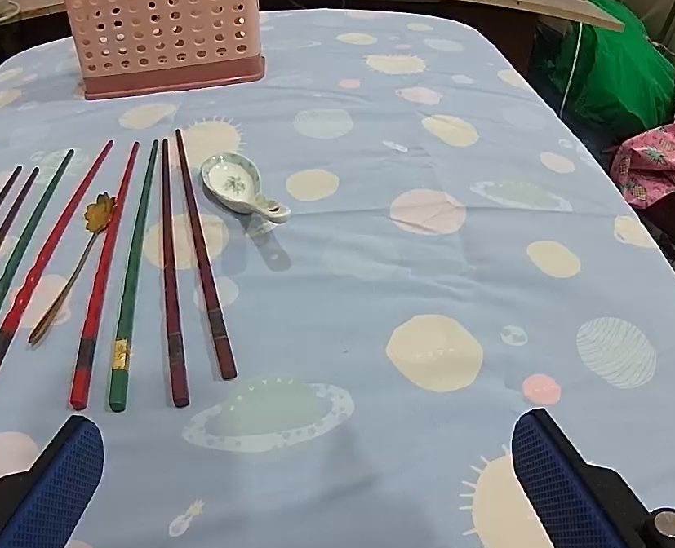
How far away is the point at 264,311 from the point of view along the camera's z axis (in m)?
0.259

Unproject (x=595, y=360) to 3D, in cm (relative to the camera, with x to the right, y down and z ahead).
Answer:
(13.6, 4.5, 24.0)

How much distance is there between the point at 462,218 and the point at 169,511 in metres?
0.237

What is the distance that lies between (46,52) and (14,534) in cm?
70.6

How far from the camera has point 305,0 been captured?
702 mm

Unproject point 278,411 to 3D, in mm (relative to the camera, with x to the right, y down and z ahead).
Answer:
(-26, 61, 218)

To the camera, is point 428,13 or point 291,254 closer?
point 291,254

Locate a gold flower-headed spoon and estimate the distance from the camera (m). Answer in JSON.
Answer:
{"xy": [79, 262], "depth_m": 0.281}

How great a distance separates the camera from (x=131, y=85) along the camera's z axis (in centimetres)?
44.0

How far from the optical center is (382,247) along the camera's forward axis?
0.963ft

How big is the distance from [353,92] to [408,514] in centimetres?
35.9

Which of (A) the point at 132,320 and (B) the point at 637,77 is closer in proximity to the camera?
(A) the point at 132,320

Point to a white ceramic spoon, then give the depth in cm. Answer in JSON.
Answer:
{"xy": [238, 189], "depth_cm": 32.7}

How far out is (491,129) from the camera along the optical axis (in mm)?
401

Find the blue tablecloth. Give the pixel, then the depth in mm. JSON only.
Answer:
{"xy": [389, 303], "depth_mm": 264}

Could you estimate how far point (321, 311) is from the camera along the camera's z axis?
260 mm

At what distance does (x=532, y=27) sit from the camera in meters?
0.818

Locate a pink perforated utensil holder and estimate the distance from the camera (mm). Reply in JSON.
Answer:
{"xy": [169, 14], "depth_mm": 393}

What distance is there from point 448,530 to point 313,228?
18.8cm

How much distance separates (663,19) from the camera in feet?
3.433

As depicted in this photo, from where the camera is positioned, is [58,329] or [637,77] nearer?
[58,329]
